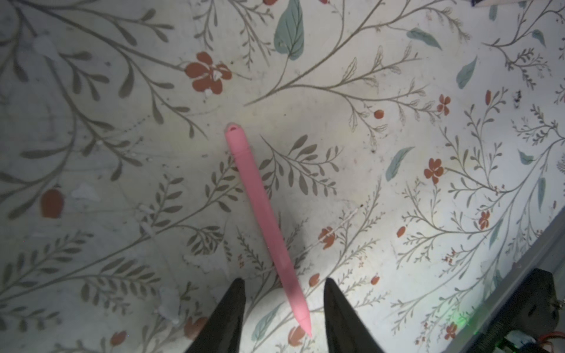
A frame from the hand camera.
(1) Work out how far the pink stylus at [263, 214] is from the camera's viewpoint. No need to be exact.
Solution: Roughly 102 mm.
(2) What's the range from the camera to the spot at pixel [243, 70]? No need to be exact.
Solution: Roughly 97 mm.
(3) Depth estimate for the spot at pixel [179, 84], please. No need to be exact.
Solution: Roughly 88 mm.
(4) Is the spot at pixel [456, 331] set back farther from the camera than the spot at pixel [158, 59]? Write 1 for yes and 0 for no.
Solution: 1
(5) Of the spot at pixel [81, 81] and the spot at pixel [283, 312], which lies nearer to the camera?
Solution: The spot at pixel [81, 81].
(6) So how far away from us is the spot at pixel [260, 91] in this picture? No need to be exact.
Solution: Roughly 100 mm.
